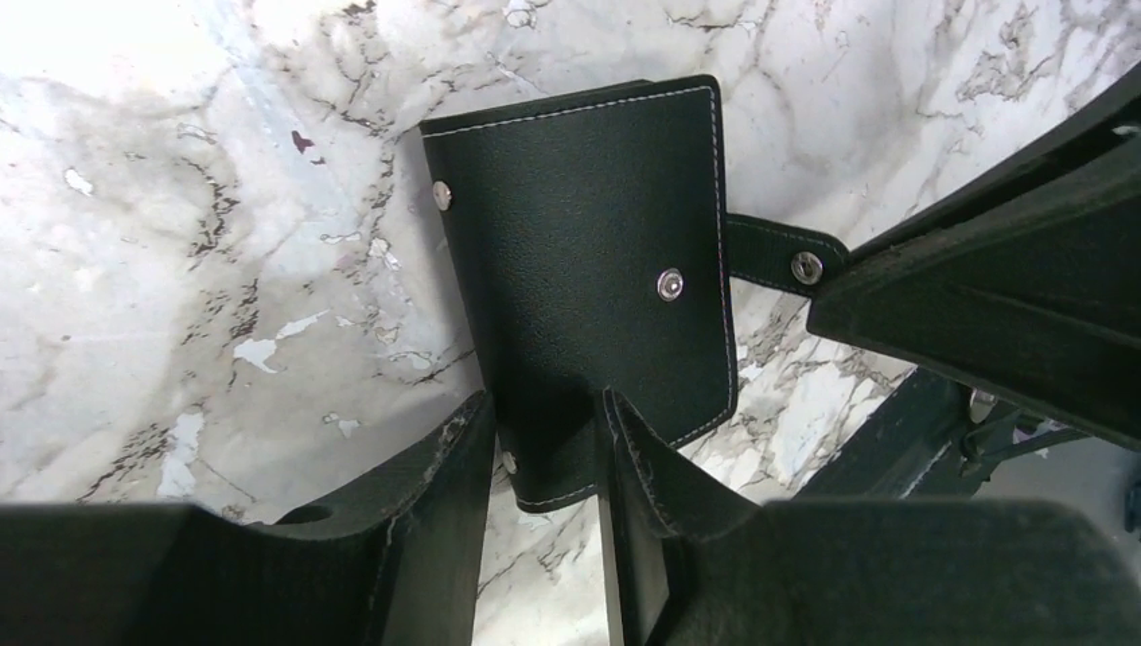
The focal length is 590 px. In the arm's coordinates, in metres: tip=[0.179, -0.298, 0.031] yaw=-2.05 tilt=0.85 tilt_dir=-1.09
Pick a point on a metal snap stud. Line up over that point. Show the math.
Metal snap stud: at (672, 283)
Where the gripper would land: (547, 403)
Gap right in the picture ~ 0.034 m
Gap up in the picture ~ 0.030 m
Picture right, in the arm's axes = (cos(yaw), sin(yaw)) = (cos(-2.05), sin(-2.05)) = (-0.461, -0.887)
Picture up, in the arm's axes = (-sin(yaw), cos(yaw)) = (0.887, -0.461)
Move = gap right * picture right + gap up * picture up = 0.034 * (-0.461, -0.887) + 0.030 * (0.887, -0.461) = (0.011, -0.044) m
Target = tip + move = (0.179, -0.298) + (0.011, -0.044) = (0.190, -0.342) m
Length of the move = sqrt(0.011**2 + (-0.044)**2) = 0.045 m
Lined up already (within 0.02 m)? 0.045 >= 0.02, so no
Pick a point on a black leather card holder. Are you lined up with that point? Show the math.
Black leather card holder: at (580, 174)
Where the gripper would land: (547, 403)
Gap right in the picture ~ 0.005 m
Gap up in the picture ~ 0.057 m
Picture right, in the arm's axes = (cos(yaw), sin(yaw)) = (cos(-2.05), sin(-2.05)) = (-0.461, -0.887)
Picture up, in the arm's axes = (-sin(yaw), cos(yaw)) = (0.887, -0.461)
Move = gap right * picture right + gap up * picture up = 0.005 * (-0.461, -0.887) + 0.057 * (0.887, -0.461) = (0.048, -0.031) m
Target = tip + move = (0.179, -0.298) + (0.048, -0.031) = (0.227, -0.329) m
Length of the move = sqrt(0.048**2 + (-0.031)**2) = 0.057 m
Lined up (within 0.02 m)? 0.057 >= 0.02, so no
